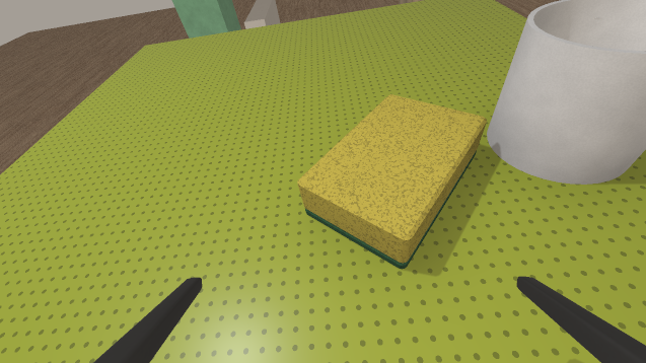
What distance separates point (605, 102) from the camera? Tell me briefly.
That's 13.9 cm.
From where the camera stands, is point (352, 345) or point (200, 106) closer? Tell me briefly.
That would be point (352, 345).
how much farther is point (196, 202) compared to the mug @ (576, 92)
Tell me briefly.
It's 6.7 cm deeper.
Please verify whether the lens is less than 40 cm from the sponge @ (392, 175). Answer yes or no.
Yes
